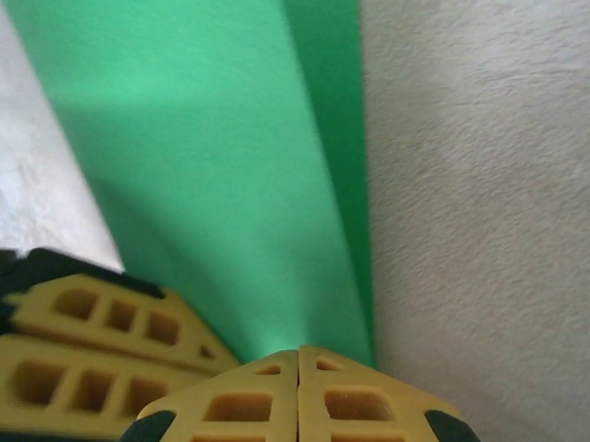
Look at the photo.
For this image, is the spot at column 294, row 256 less than 4 centimeters away from the camera? True or false? False.
Range to the spot at column 208, row 117 in centimetres? Reply in plain English. Its depth is about 8.2 centimeters.
Q: distance between the spot at column 435, row 74 and the spot at column 378, row 20 in centimetres? Reply in plain English. Around 1.4 centimeters.
How much distance separates the camera from the spot at column 140, row 246 in centimetres? Reply in plain English. 13.4 centimeters or so.
What's the distance from my viewpoint to the spot at column 368, row 151 in centimetres? Reply in plain English. Close to 7.7 centimeters.
